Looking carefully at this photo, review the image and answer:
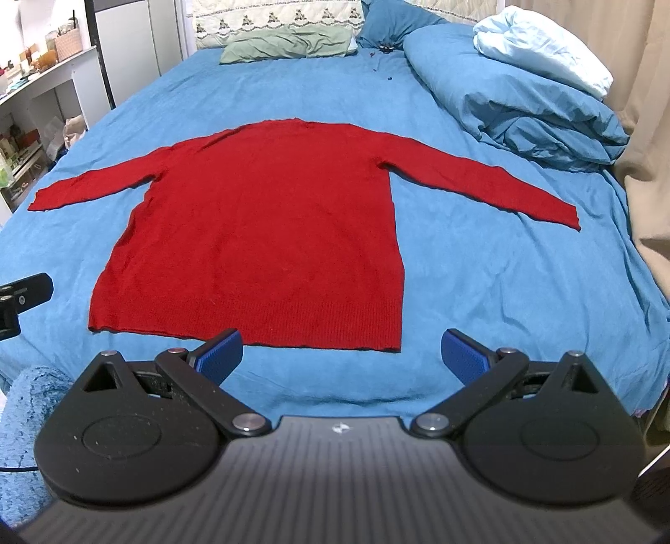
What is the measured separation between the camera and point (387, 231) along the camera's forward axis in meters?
0.47

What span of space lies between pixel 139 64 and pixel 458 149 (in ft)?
5.40

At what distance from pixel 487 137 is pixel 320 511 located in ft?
2.53

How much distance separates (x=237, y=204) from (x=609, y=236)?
2.416 ft

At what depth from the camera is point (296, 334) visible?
1.170 feet

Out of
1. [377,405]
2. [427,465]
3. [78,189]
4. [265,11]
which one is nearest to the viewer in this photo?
[427,465]

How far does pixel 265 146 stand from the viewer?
0.65m

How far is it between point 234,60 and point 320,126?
0.96m

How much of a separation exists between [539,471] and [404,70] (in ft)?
4.54

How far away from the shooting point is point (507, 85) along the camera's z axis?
1.875ft

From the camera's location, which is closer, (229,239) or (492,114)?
(229,239)

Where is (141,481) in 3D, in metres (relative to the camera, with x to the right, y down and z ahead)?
(-0.034, 0.038, 0.035)

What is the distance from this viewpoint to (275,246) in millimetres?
447

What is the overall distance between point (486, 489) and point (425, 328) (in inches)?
13.33

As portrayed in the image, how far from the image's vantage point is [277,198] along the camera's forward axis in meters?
0.52

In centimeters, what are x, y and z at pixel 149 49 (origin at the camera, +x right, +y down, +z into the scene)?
(-107.7, -120.5, 118.1)

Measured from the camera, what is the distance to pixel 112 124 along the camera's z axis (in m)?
0.82

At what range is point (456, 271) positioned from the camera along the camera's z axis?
424mm

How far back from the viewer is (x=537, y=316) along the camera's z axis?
1.198 feet

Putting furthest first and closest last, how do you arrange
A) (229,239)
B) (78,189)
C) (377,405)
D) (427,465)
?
(78,189), (229,239), (377,405), (427,465)

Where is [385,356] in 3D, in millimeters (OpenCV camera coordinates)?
(50, 106, 342)

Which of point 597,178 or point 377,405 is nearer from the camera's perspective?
point 377,405

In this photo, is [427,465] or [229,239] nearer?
[427,465]
